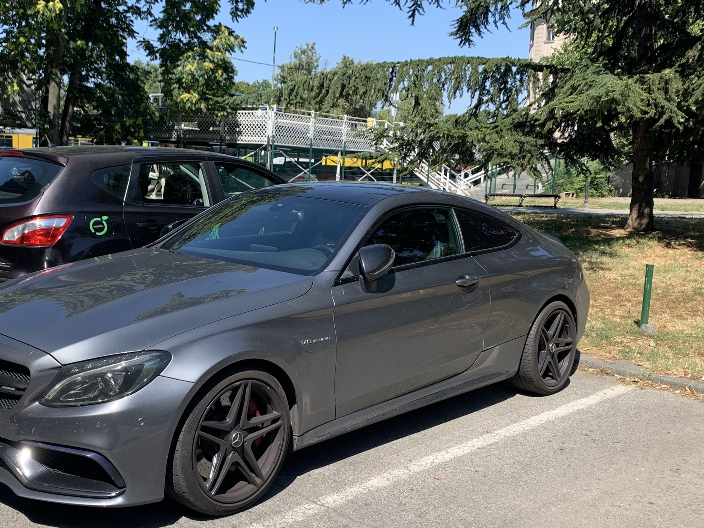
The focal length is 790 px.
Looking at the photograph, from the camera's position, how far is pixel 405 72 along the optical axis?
12.5 m

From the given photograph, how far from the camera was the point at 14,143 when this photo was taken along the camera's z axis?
3439 centimetres

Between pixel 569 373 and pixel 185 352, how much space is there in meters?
3.67

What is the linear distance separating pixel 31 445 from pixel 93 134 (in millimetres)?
23732

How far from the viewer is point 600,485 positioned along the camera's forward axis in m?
4.36

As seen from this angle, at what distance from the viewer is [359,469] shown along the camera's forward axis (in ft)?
14.3

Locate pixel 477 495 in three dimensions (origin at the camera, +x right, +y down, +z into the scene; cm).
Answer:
(63, 117, 412)

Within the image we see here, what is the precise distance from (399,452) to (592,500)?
106cm

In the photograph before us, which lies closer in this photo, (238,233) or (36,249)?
(238,233)

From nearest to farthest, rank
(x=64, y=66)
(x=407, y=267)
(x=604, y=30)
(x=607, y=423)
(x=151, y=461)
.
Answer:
(x=151, y=461) < (x=407, y=267) < (x=607, y=423) < (x=604, y=30) < (x=64, y=66)

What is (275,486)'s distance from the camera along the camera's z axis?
4.05 m

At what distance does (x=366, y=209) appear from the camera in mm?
4644

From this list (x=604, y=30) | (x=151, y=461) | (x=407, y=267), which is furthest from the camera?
(x=604, y=30)

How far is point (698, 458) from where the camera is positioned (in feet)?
16.1

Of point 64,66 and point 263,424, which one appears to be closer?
point 263,424

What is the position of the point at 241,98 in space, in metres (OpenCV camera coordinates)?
(-9.59, -14.32, 67.69)

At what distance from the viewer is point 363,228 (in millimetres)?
4500

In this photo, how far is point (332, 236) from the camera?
176 inches

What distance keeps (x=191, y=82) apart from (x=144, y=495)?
21.7 m

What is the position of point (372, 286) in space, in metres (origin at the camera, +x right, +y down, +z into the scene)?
(0.11, 0.12, 4.29)

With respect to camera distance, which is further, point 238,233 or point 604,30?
point 604,30

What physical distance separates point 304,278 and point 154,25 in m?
22.2

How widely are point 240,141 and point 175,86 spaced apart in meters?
2.59
